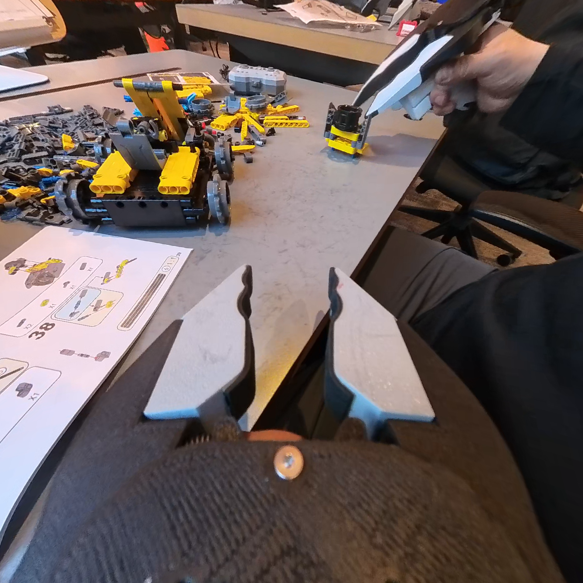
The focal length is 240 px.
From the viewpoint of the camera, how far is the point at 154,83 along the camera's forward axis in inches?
8.28

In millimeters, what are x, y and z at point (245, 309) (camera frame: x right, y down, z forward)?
(-20, 8, 106)

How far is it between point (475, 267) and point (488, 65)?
226 mm

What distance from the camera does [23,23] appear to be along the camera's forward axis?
1.192 ft

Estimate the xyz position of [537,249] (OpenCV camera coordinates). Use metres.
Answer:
(1.294, -0.220, 1.286)

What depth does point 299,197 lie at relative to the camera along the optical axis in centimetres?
26.5

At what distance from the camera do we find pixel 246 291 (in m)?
0.109

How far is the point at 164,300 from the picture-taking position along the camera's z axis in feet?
0.561

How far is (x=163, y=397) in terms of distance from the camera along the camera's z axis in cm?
6.6

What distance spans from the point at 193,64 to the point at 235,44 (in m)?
0.136

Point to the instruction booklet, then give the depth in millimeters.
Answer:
(63, 309), 158 millimeters

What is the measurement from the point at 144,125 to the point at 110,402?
22.0 cm

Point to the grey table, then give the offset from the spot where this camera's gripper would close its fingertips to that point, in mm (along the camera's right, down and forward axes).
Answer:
(299, 202), offset (9, -80, 107)

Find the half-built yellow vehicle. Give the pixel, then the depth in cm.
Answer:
(151, 176), 20.9 cm

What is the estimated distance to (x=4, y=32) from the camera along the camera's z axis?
1.127 feet

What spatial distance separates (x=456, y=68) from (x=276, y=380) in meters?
0.382

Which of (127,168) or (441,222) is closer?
(127,168)

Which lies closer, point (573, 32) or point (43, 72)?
point (43, 72)

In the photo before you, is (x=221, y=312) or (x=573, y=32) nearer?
(x=221, y=312)

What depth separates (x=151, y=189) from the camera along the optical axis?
0.650 feet
